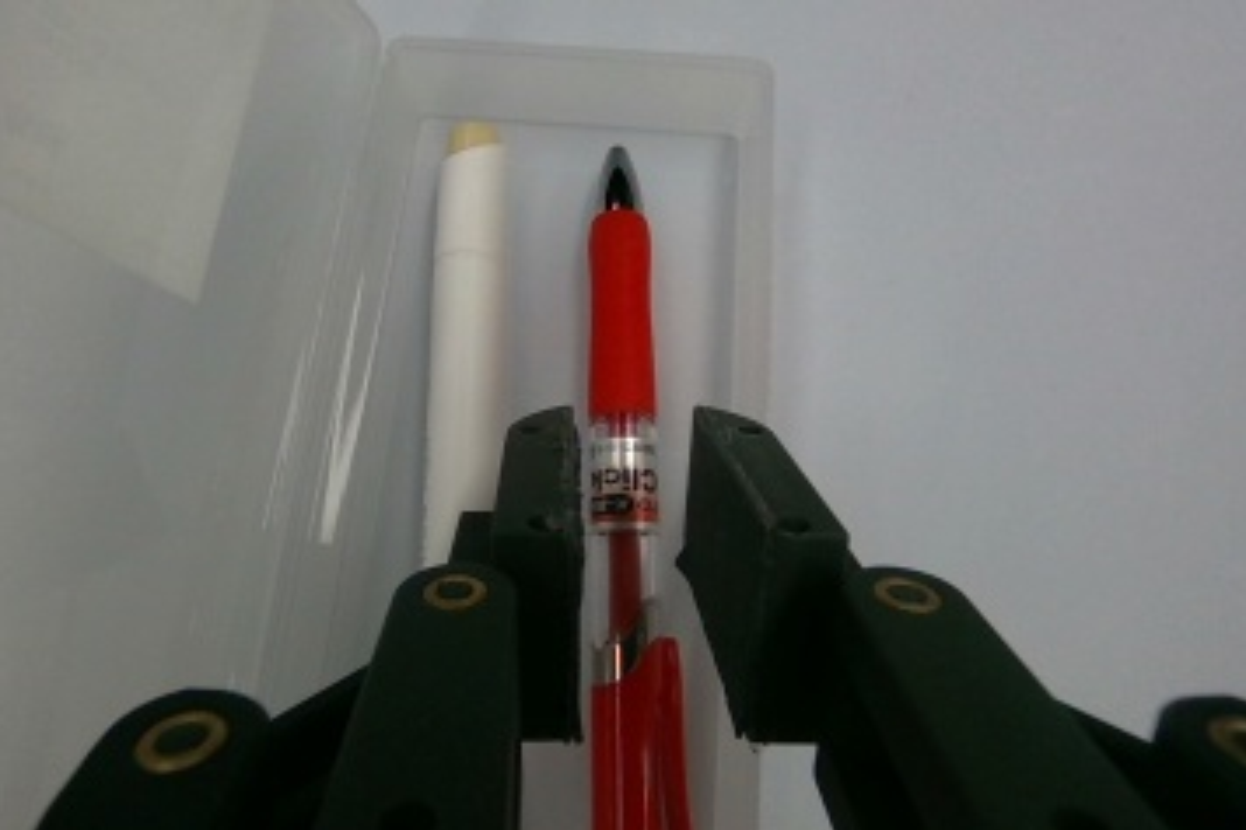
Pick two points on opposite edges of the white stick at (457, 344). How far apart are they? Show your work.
Actual size ~ 1.2 cm
Endpoints: (432, 344), (502, 346)
Size in pixels = sqrt((502 - 432)**2 + (346 - 344)**2) = 70 px
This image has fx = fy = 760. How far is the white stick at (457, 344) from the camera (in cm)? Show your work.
Depth = focal length * actual size / size in pixels = 760 * 1.2 / 70 = 13.0 cm
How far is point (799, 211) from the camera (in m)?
0.15
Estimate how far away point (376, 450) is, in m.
0.14
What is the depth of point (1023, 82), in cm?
15.8
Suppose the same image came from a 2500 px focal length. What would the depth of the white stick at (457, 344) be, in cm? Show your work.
Depth = focal length * actual size / size in pixels = 2500 * 1.2 / 70 = 42.9 cm
